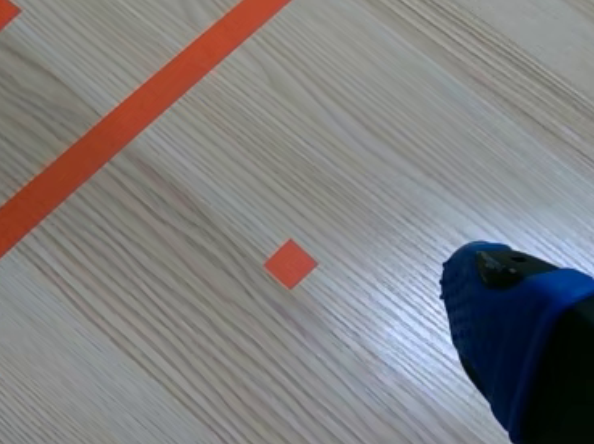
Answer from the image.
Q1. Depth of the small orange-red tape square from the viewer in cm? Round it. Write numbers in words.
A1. thirty-two centimetres

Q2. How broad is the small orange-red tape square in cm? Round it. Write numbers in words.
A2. two centimetres

